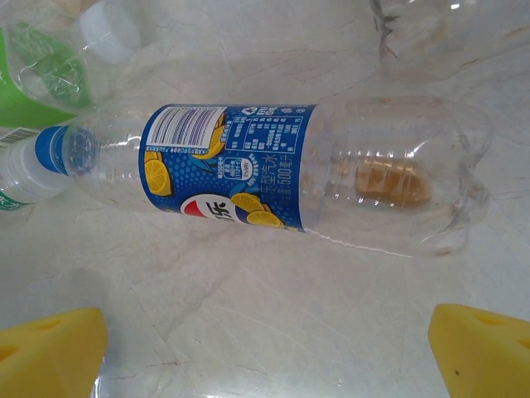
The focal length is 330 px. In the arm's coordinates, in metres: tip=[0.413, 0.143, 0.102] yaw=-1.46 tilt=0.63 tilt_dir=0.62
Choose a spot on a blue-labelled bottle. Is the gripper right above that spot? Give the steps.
Blue-labelled bottle: at (363, 173)
Spot straight below the gripper: (321, 277)
Error right in the image ~ 0.026 m
Error up in the image ~ 0.046 m
Image right, in the arm's axes = (cos(yaw), sin(yaw)) = (cos(-1.46), sin(-1.46)) = (0.111, -0.994)
Image up, in the arm's axes = (-sin(yaw), cos(yaw)) = (0.994, 0.111)
Move = error right * image right + error up * image up = 0.026 * (0.111, -0.994) + 0.046 * (0.994, 0.111) = (0.049, -0.021) m
Target = tip + move = (0.413, 0.143) + (0.049, -0.021) = (0.462, 0.122) m
Distance to move = sqrt(0.049**2 + (-0.021)**2) = 0.053 m
Lined up (within 0.02 m)? 0.053 >= 0.02, so no
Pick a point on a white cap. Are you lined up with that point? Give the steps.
White cap: at (109, 31)
Spot straight below the gripper: (321, 277)
Error right in the image ~ -0.110 m
Error up in the image ~ 0.141 m
Image right, in the arm's axes = (cos(yaw), sin(yaw)) = (cos(-1.46), sin(-1.46)) = (0.111, -0.994)
Image up, in the arm's axes = (-sin(yaw), cos(yaw)) = (0.994, 0.111)
Move = error right * image right + error up * image up = -0.110 * (0.111, -0.994) + 0.141 * (0.994, 0.111) = (0.128, 0.125) m
Target = tip + move = (0.413, 0.143) + (0.128, 0.125) = (0.541, 0.268) m
Distance to move = sqrt(0.128**2 + 0.125**2) = 0.179 m
Lined up (within 0.02 m)? 0.179 >= 0.02, so no
